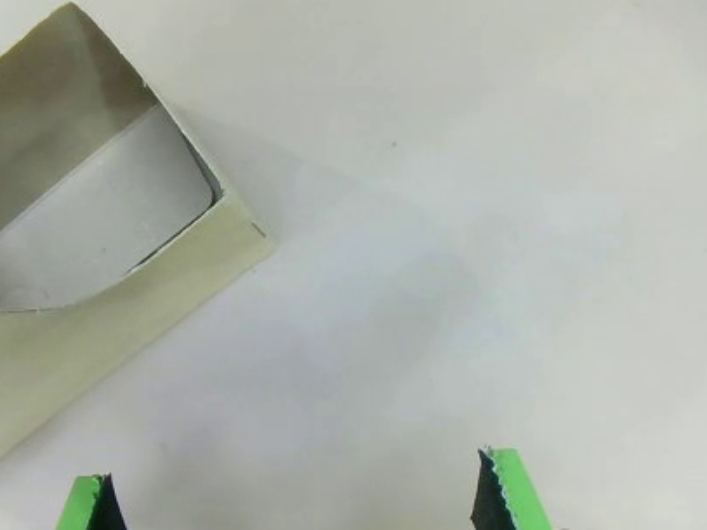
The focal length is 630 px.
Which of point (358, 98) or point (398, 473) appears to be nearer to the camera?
point (398, 473)

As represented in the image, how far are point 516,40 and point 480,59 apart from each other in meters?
0.02

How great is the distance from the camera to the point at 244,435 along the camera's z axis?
23.6 centimetres

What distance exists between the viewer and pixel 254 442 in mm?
236

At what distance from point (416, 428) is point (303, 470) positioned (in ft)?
0.15

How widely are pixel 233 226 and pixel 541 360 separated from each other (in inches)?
5.04

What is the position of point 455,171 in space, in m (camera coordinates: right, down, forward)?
(0.041, -0.038, 0.249)

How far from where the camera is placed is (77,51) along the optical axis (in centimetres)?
19.3

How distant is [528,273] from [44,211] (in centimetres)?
20.7

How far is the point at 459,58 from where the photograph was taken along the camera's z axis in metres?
0.26

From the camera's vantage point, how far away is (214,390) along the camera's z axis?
9.44 inches

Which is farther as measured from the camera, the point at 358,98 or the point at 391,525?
the point at 358,98

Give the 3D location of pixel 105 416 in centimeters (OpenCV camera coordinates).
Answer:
(-10.2, 6.2, 24.0)

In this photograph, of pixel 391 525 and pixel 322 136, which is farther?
pixel 322 136

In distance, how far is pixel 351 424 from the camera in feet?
0.77

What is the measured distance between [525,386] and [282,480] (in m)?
0.10

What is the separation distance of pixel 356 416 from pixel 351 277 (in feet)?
0.18

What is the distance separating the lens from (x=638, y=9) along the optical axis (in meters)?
0.26

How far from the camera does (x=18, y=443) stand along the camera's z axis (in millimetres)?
239

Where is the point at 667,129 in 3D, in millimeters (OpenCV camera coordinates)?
(138, -60, 248)

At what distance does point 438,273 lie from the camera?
243mm
